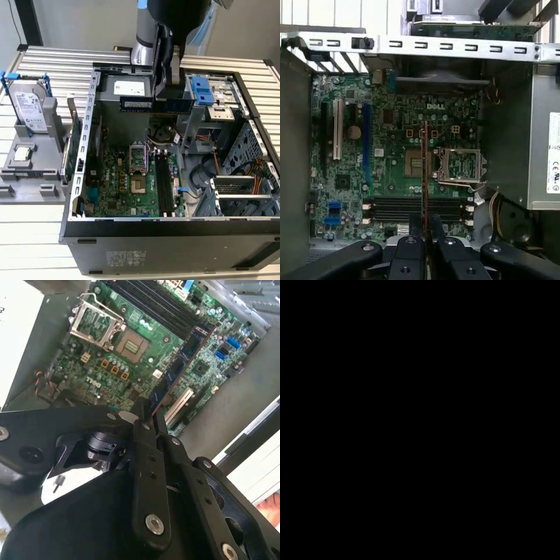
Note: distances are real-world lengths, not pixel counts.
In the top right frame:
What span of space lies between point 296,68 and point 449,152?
0.782 ft

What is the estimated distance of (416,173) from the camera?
0.388 m

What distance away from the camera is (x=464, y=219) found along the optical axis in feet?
1.271

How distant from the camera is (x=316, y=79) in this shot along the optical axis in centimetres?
37.3

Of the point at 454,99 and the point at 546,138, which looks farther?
the point at 454,99

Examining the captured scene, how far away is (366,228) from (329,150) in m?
0.130

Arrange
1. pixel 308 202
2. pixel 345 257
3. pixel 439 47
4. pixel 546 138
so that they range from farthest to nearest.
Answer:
pixel 308 202
pixel 546 138
pixel 439 47
pixel 345 257

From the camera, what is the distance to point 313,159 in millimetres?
376

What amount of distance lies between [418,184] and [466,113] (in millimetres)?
127

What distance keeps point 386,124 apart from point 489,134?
0.482ft

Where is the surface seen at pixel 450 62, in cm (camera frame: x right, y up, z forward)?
(2.8, 7.3, 24.8)

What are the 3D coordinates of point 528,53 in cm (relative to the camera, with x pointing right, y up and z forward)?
(9.6, 7.7, 23.6)

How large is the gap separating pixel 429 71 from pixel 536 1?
244mm

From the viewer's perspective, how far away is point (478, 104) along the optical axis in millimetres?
395

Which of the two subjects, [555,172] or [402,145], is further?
[402,145]

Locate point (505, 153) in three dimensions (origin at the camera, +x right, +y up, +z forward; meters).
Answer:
(0.100, -0.016, 0.313)

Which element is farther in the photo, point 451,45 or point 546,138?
point 546,138

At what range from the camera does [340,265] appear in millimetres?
94

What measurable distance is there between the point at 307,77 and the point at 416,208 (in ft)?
0.807

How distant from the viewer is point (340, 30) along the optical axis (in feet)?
0.792

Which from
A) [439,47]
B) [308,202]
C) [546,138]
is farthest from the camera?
[308,202]

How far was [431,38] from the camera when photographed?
229mm

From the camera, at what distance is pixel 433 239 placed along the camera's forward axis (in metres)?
0.125
